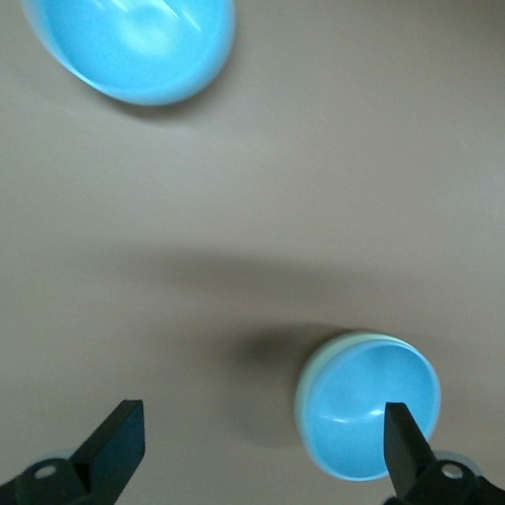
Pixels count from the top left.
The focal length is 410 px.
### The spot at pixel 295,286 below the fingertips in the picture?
no

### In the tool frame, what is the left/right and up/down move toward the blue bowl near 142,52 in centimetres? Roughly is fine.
left 11 cm / up 21 cm

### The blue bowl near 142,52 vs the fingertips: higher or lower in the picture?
higher

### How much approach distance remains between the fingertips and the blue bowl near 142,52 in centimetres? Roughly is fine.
about 19 cm

